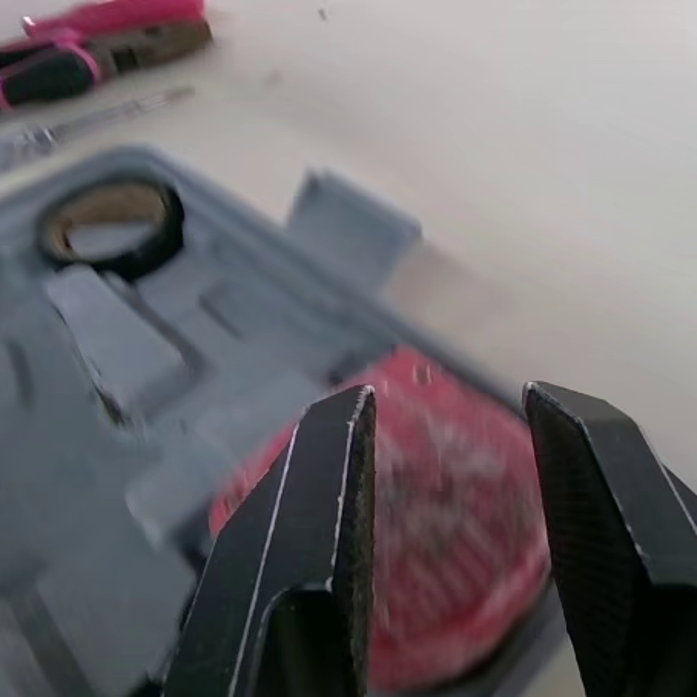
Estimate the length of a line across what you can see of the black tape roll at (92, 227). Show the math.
Actual size ≈ 4.6 cm
Edges: (39, 227), (181, 227)
Apparent size = 181 - 39 = 142 px
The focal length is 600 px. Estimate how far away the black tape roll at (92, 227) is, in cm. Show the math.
Depth = focal length · actual size / apparent size = 600 · 4.6 / 142 = 19.4 cm
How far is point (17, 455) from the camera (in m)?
0.148
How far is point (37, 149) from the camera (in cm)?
24.9
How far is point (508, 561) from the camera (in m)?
0.102
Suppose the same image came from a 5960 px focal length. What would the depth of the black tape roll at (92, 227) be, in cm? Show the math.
Depth = focal length · actual size / apparent size = 5960 · 4.6 / 142 = 193.1 cm
